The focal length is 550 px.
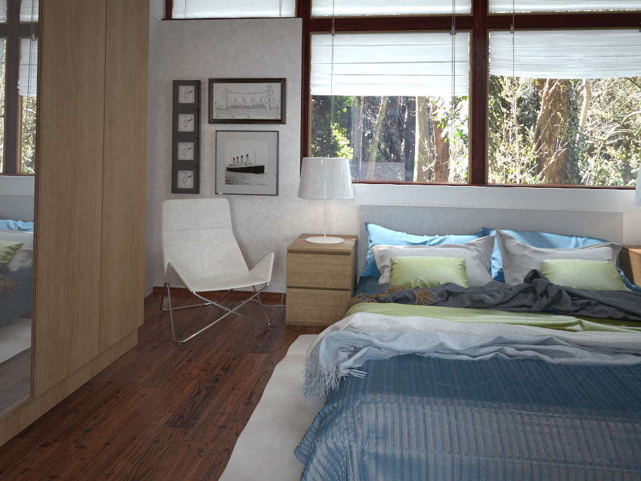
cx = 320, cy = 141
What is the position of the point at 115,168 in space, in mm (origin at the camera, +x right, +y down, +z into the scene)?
(-969, 130, 2581)

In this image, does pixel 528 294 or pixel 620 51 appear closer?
pixel 528 294

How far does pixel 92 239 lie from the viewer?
7.85ft

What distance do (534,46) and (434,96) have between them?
83 centimetres

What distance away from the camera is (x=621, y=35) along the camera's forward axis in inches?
159

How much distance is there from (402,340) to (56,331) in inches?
54.3

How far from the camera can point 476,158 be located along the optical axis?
4.19 meters

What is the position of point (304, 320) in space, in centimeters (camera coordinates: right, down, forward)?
(-10, 117, 358)

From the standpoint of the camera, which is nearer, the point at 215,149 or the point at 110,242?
the point at 110,242

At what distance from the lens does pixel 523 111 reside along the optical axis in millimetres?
4159

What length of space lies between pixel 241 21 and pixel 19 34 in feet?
8.21

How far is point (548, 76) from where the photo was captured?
13.5 feet

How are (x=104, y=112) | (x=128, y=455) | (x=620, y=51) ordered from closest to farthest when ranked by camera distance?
(x=128, y=455), (x=104, y=112), (x=620, y=51)

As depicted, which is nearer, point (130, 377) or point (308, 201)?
point (130, 377)

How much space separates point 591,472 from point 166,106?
3664 mm

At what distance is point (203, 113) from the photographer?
14.3 ft

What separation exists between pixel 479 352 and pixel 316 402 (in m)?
0.77

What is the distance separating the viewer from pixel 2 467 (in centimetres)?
197

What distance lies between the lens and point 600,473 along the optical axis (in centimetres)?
165

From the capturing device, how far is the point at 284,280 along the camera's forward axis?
4.24m

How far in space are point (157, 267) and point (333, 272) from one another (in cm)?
163

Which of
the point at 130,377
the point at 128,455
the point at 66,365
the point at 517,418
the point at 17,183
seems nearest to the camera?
the point at 517,418

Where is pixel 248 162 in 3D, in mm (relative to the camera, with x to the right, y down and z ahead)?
(-559, 165, 4261)
